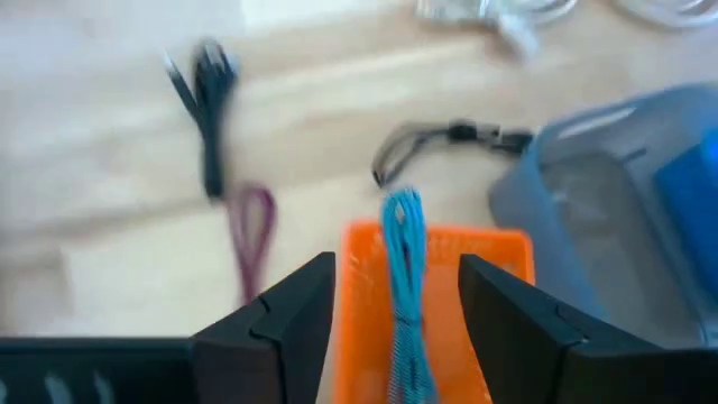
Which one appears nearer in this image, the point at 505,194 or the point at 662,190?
the point at 505,194

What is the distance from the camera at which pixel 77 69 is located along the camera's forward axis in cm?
28.3

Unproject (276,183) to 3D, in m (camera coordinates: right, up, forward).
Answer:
(-0.065, 0.017, 0.276)

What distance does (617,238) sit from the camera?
28.6 cm

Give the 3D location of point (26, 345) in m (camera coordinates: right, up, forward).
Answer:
(-0.033, -0.014, 0.035)

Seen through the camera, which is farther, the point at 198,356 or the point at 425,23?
the point at 425,23

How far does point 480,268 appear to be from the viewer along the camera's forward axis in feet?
0.305

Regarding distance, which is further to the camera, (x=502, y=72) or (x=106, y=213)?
(x=502, y=72)

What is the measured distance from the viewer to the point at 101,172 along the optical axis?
0.876 ft

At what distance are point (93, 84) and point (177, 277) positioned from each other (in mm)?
168

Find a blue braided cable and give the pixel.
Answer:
[401, 264]

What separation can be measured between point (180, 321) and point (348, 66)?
9.16 inches

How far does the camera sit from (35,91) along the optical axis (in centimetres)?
27.7

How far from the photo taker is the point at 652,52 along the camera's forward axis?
329 millimetres

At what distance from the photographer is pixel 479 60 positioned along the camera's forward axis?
0.313 m

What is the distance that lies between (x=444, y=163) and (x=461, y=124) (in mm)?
33

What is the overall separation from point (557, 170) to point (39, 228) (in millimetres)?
392

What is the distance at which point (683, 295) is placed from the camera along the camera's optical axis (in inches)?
10.99
